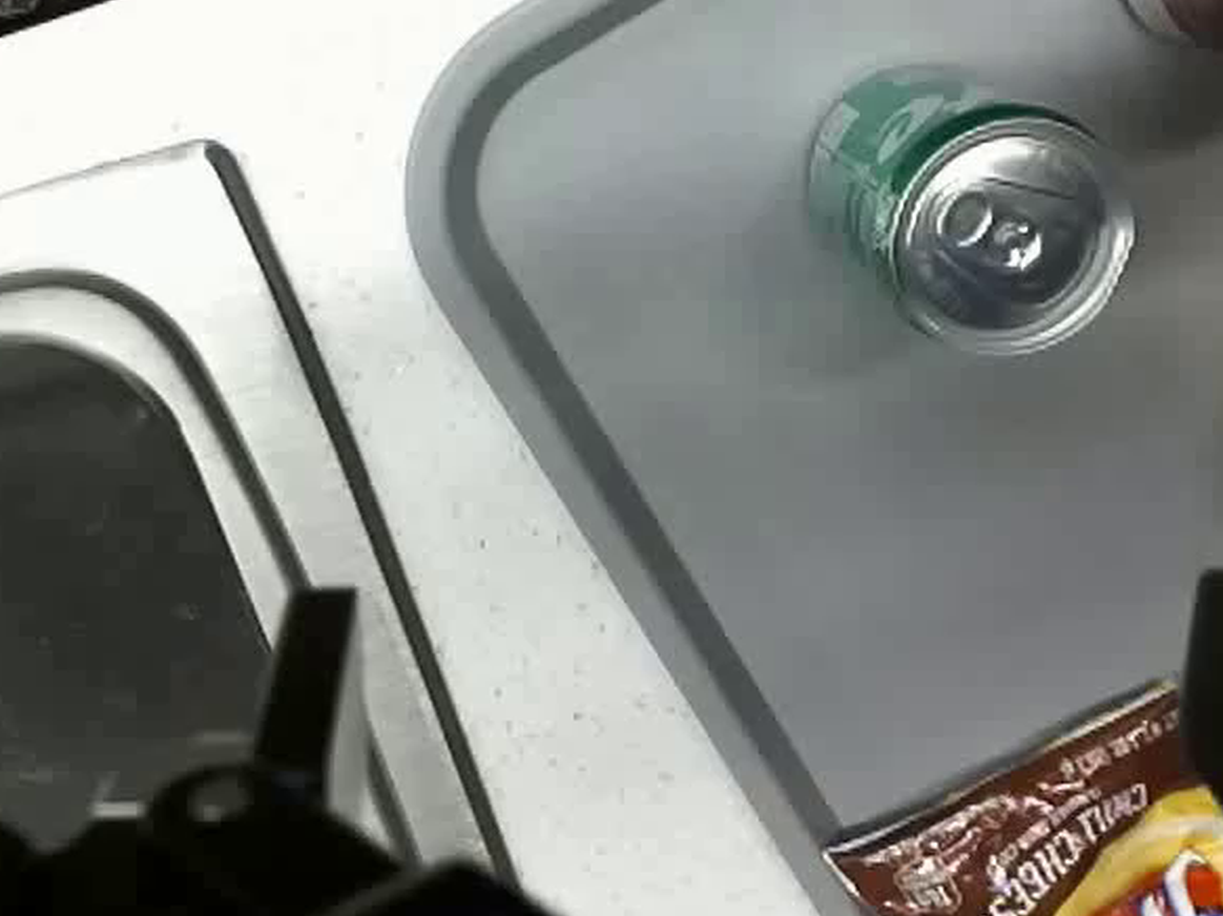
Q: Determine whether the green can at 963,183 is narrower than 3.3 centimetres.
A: No.
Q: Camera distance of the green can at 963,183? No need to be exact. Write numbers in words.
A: Thirty-four centimetres.
